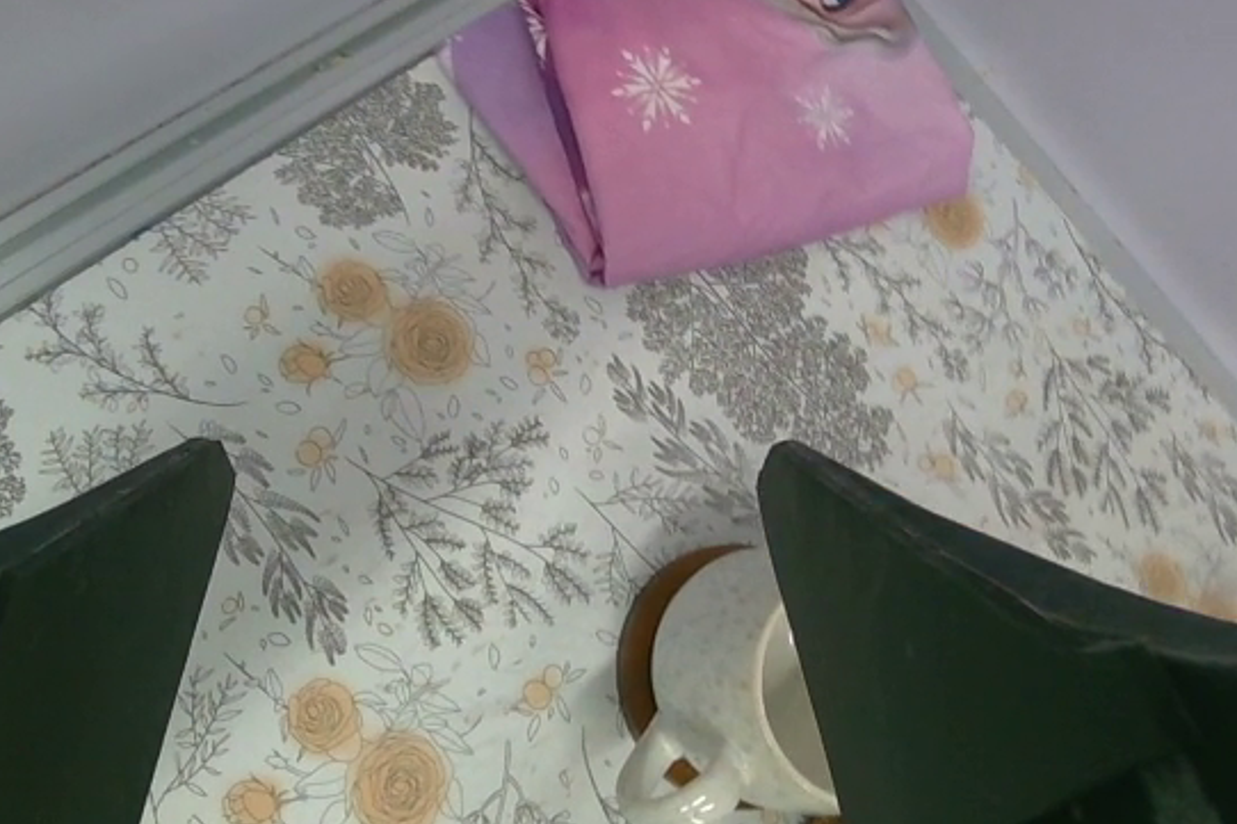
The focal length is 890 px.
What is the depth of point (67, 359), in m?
0.354
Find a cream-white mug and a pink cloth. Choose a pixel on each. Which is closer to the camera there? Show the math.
Cream-white mug: at (733, 711), depth ≈ 29.9 cm
Pink cloth: at (740, 128), depth ≈ 41.1 cm
Compare the depths: 29.9 < 41.1
Answer: cream-white mug
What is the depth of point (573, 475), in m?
0.395
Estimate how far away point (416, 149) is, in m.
0.415
